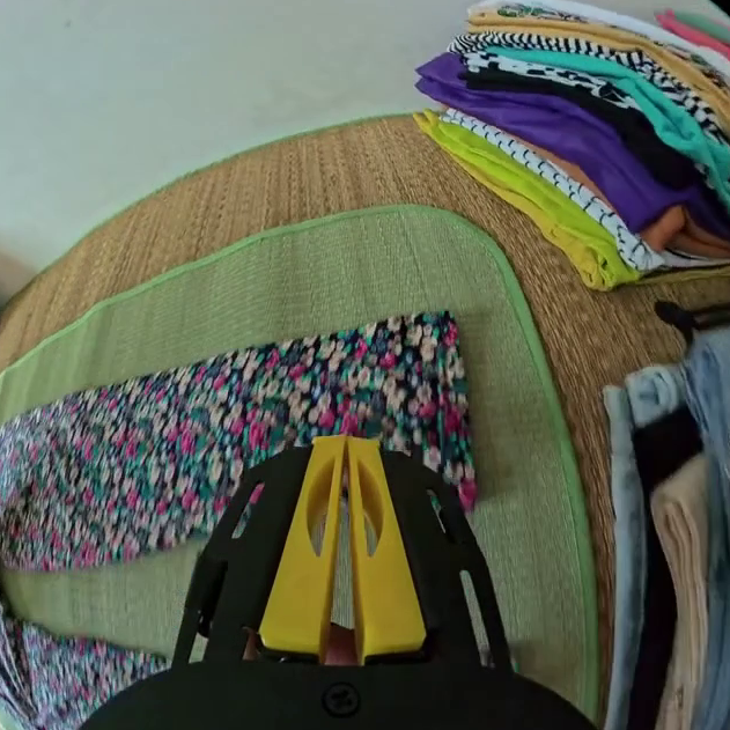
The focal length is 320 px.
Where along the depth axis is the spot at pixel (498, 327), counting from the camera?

The depth is 23.7 cm.

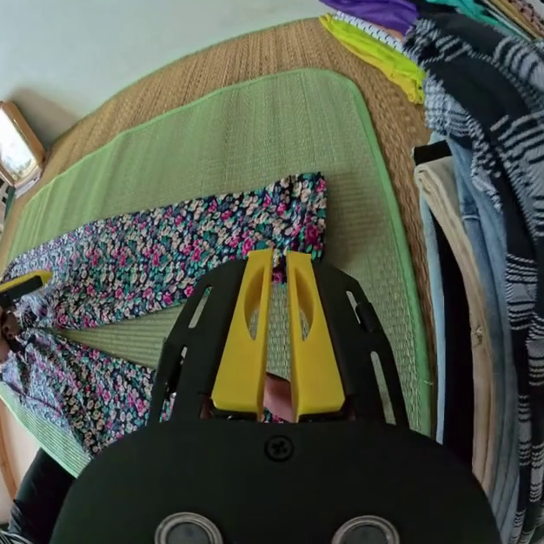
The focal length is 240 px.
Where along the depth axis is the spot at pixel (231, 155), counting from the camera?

The depth is 29.0 cm.

